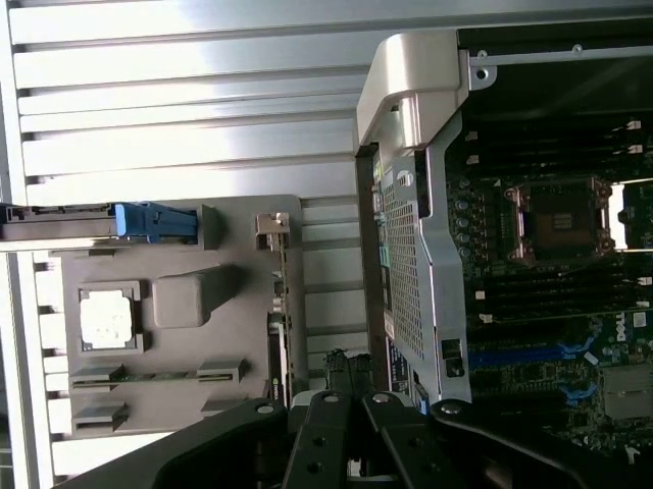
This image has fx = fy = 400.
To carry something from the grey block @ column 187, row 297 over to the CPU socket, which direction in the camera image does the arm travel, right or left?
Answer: Right
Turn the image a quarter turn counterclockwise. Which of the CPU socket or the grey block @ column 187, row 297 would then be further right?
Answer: The grey block
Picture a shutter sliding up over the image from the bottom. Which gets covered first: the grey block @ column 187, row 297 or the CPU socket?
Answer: The grey block
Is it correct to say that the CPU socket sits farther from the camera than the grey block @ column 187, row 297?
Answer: Yes
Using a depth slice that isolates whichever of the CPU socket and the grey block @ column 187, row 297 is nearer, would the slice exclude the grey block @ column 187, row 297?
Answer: No
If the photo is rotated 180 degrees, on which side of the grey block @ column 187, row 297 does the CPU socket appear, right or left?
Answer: Left
